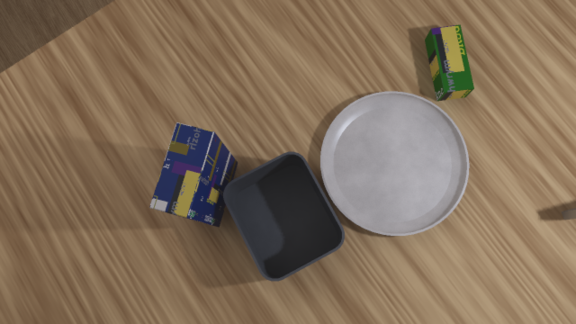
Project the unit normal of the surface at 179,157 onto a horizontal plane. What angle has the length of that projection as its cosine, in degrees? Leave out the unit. 90
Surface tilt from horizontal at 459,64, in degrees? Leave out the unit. 0
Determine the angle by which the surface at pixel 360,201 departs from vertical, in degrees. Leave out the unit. 90
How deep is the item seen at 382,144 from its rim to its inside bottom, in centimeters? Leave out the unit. 1.3
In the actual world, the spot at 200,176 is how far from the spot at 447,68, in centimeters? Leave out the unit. 31.8
